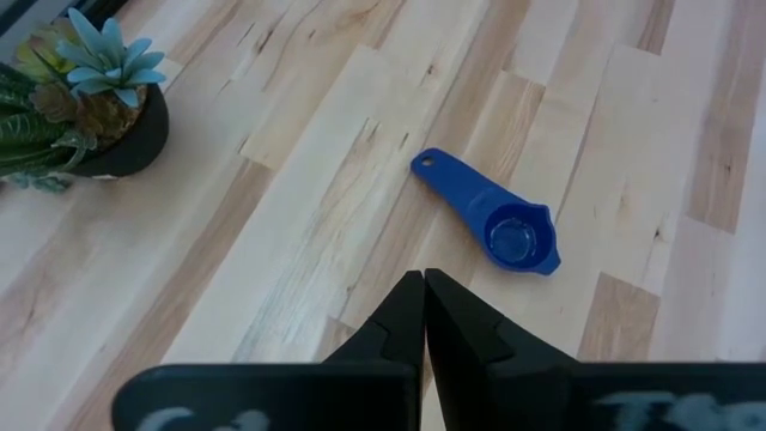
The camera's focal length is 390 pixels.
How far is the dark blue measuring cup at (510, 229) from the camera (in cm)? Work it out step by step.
Actual size ~ 10.6 cm
Opposite edges: (430, 186), (558, 255)
Size in pixels = sqrt((558 - 430)**2 + (255 - 186)**2) = 145 px
Depth = focal length * actual size / size in pixels = 390 * 10.6 / 145 = 28.5 cm
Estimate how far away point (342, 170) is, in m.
0.321
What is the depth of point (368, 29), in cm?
37.2
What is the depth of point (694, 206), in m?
0.314
